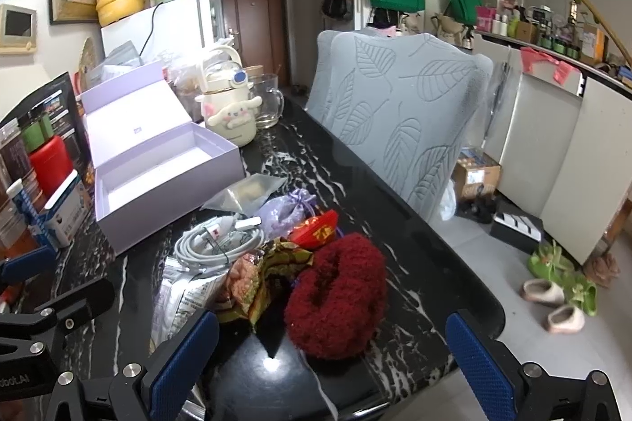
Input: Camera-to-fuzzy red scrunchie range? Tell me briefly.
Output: 186 mm.
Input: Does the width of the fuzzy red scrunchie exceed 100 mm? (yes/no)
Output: no
